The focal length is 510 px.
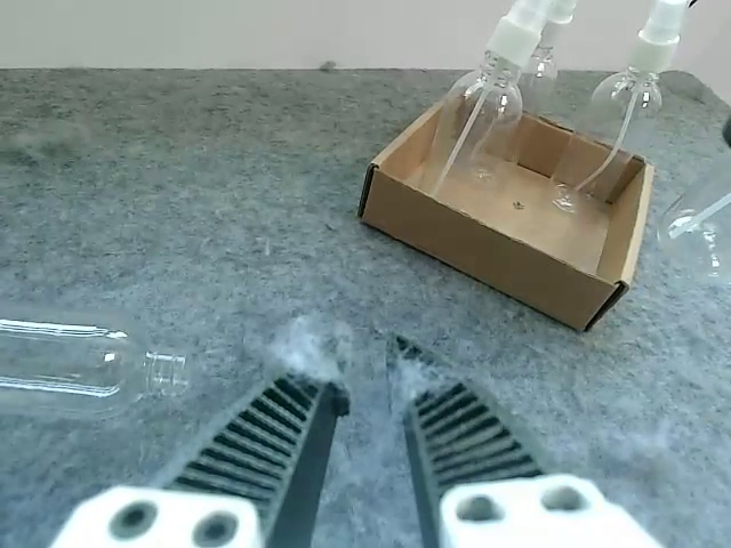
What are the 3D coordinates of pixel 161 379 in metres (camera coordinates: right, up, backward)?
(-0.087, -0.046, -0.221)

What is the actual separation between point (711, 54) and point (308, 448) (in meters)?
0.785

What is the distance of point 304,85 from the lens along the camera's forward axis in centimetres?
43.7

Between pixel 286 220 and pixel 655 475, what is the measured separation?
0.229 metres

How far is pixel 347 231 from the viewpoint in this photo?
0.313 meters

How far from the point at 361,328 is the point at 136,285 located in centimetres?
11.3

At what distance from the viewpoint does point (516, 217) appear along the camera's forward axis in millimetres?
355

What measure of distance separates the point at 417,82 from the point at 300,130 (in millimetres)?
154

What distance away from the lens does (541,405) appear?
0.248m

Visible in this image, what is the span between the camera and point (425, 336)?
266mm

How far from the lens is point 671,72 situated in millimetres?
634

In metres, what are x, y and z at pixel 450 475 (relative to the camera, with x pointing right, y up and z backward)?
(0.014, -0.035, -0.088)

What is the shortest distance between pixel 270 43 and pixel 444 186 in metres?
0.205

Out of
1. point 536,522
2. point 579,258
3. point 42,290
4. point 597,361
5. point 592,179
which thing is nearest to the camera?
point 536,522

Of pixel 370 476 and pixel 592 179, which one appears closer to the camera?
pixel 370 476

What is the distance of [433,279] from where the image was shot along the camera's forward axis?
0.297m

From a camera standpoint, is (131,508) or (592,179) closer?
(131,508)

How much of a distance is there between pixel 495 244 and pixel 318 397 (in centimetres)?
19.2

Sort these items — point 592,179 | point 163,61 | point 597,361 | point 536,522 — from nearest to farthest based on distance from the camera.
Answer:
point 536,522 → point 597,361 → point 592,179 → point 163,61

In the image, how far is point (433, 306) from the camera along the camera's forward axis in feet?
0.923

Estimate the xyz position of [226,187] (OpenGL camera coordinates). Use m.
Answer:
(-0.087, 0.053, -0.321)

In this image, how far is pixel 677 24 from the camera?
283mm
